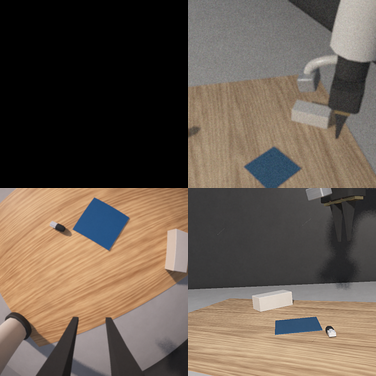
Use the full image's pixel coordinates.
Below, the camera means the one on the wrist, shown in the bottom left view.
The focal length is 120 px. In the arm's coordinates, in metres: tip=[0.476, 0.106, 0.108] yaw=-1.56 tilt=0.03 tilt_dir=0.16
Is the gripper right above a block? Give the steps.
Block: pixel (177, 250)
Going straight down, the gripper lands at: (93, 279)
Gap right in the picture ≈ 0.181 m
Gap up in the picture ≈ 0.075 m
Picture right, in the arm's axes = (cos(yaw), sin(yaw)) = (cos(-1.56), sin(-1.56)) = (0.011, -1.000)
Picture up, in the arm's axes = (-sin(yaw), cos(yaw)) = (1.000, 0.011)
Move = gap right × picture right + gap up × picture up = 0.181 × (0.011, -1.000) + 0.075 × (1.000, 0.011) = (0.077, -0.180) m
New position = tip + move = (0.476, 0.106) + (0.077, -0.180) = (0.553, -0.074) m
Length of the move = √(0.077² + (-0.180)²) = 0.196 m
Lined up (within 0.02 m)? 0.196 ≥ 0.02, so no
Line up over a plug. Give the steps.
Plug: pixel (57, 226)
Going straight down, the gripper lands at: (93, 279)
Gap right in the picture ≈ -0.072 m
Gap up in the picture ≈ 0.114 m
Picture right, in the arm's axes = (cos(yaw), sin(yaw)) = (cos(-1.56), sin(-1.56)) = (0.011, -1.000)
Picture up, in the arm's axes = (-sin(yaw), cos(yaw)) = (1.000, 0.011)
Move = gap right × picture right + gap up × picture up = -0.072 × (0.011, -1.000) + 0.114 × (1.000, 0.011) = (0.113, 0.073) m
New position = tip + move = (0.476, 0.106) + (0.113, 0.073) = (0.589, 0.179) m
Length of the move = √(0.113² + 0.073²) = 0.135 m
Lined up already (within 0.02 m)? 0.135 ≥ 0.02, so no
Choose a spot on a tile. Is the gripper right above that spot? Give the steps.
Tile: pixel (101, 223)
Going straight down, the gripper lands at: (93, 279)
Gap right in the picture ≈ 0.016 m
Gap up in the picture ≈ 0.121 m
Picture right, in the arm's axes = (cos(yaw), sin(yaw)) = (cos(-1.56), sin(-1.56)) = (0.011, -1.000)
Picture up, in the arm's axes = (-sin(yaw), cos(yaw)) = (1.000, 0.011)
Move = gap right × picture right + gap up × picture up = 0.016 × (0.011, -1.000) + 0.121 × (1.000, 0.011) = (0.121, -0.015) m
New position = tip + move = (0.476, 0.106) + (0.121, -0.015) = (0.597, 0.091) m
Length of the move = √(0.121² + (-0.015)²) = 0.122 m
Lined up (within 0.02 m)? 0.122 ≥ 0.02, so no
